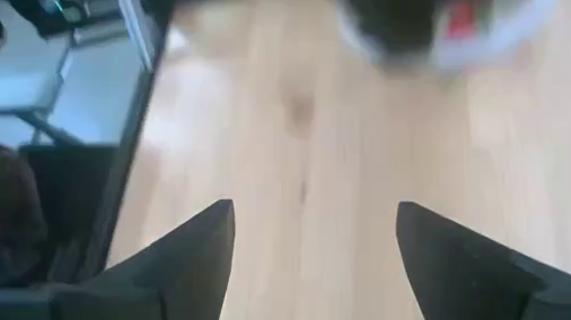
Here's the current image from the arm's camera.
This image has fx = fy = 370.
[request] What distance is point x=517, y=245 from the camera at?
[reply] It's roughly 26.9 cm from the lens.
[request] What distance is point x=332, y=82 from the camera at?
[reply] It's roughly 39.7 cm from the lens.
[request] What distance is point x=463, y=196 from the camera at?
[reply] It's roughly 29.8 cm from the lens.
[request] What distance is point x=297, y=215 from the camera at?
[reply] It's roughly 34.8 cm from the lens.
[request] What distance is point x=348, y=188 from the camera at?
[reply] It's roughly 33.9 cm from the lens.
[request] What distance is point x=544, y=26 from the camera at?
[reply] It's roughly 33.2 cm from the lens.
